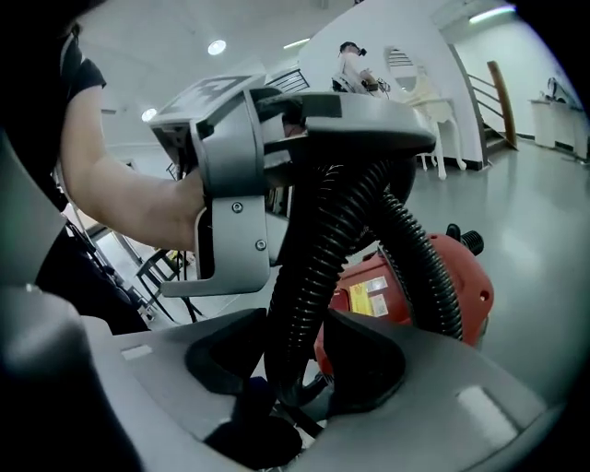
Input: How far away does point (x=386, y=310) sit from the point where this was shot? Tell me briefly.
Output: The depth is 0.146 m.
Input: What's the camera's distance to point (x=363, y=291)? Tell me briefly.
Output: It's about 0.190 m away.
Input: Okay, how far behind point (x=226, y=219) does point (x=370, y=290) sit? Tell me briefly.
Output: Depth difference is 0.108 m.
